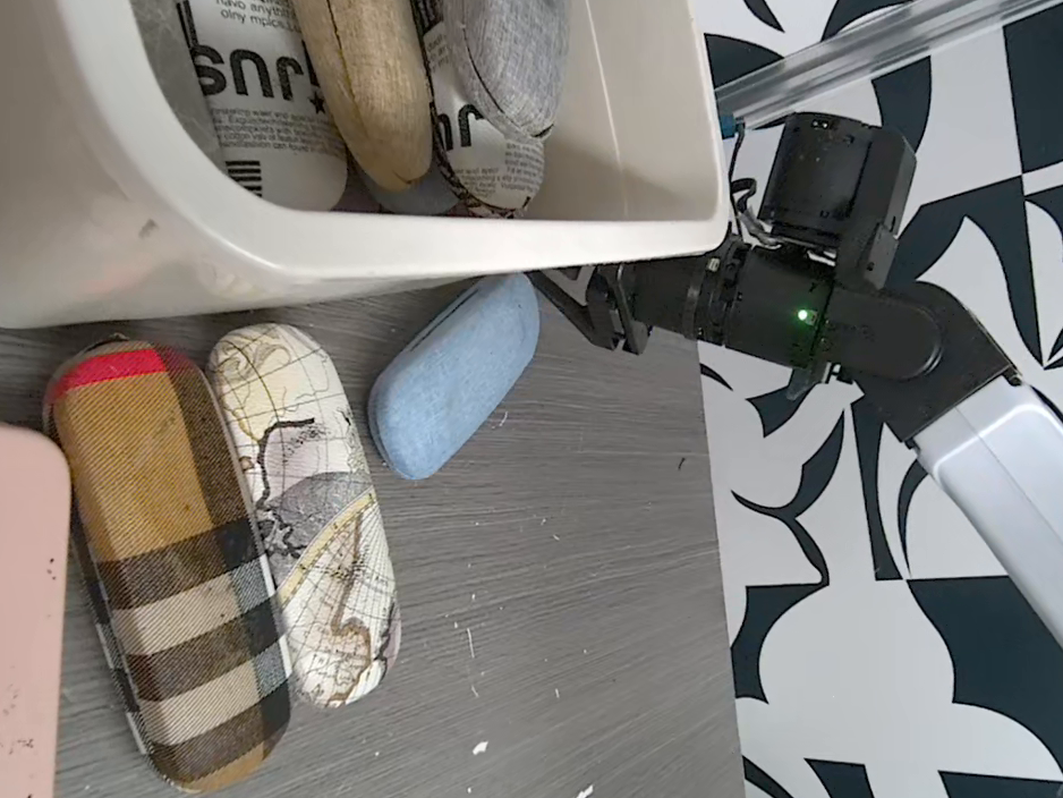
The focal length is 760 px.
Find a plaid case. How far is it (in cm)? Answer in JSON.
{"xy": [133, 419], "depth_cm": 26.0}
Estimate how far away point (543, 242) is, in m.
0.236
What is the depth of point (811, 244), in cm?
39.5
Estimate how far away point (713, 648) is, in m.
0.738
